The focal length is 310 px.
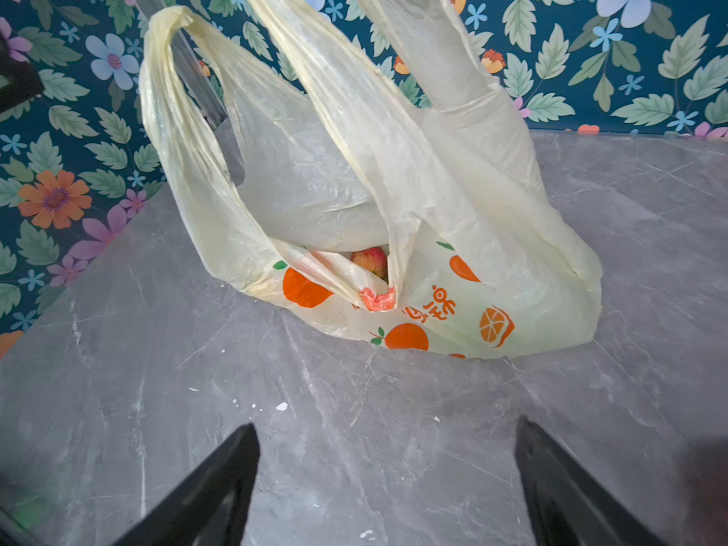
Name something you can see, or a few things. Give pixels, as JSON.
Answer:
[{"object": "reddish fruit", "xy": [370, 260]}]

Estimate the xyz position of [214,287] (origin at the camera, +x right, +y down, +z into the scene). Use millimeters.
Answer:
(-228, 20, 494)

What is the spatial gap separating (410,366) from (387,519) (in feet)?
0.443

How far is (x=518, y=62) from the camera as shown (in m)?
0.456

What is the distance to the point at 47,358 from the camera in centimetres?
49.8

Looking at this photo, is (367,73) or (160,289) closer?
(367,73)

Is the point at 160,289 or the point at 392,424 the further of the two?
the point at 160,289

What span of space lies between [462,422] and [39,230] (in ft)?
2.510

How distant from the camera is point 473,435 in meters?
0.304

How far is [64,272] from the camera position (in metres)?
0.631

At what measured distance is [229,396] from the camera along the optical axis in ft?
1.284

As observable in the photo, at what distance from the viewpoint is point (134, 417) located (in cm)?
41.0

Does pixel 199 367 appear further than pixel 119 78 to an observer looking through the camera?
No

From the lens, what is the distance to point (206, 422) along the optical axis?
0.382 metres

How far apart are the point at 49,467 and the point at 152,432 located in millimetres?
129

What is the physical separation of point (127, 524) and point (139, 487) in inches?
1.14

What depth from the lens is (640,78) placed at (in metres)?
0.405

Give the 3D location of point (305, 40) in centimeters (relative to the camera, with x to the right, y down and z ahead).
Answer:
(-2.4, -9.2, 12.8)
